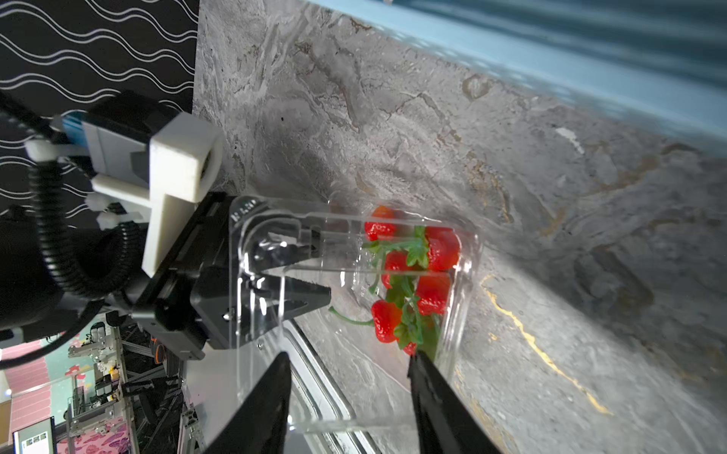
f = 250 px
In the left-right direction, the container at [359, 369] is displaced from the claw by 3 mm to the right.
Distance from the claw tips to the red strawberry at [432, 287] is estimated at 69 mm.
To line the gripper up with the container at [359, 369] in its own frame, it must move 111 mm down.
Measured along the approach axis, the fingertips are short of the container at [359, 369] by 79 mm.
